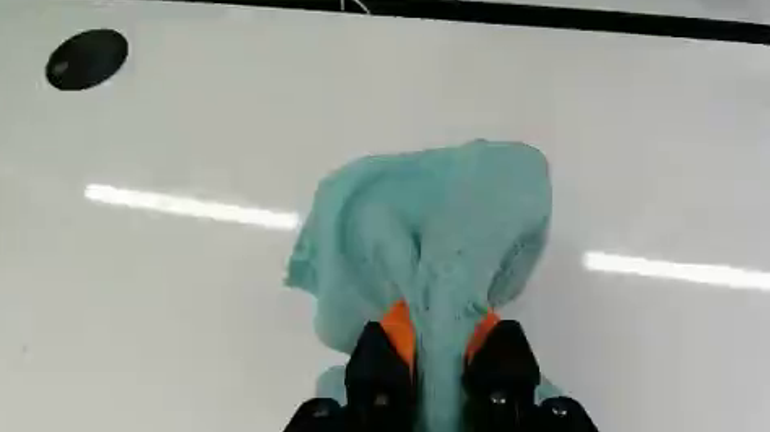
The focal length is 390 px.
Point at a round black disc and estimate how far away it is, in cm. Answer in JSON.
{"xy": [91, 57], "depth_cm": 41.4}
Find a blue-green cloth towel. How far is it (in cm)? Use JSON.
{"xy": [439, 229], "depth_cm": 14.1}
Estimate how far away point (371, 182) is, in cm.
15.8
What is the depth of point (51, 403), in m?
0.287
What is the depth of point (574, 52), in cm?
41.3
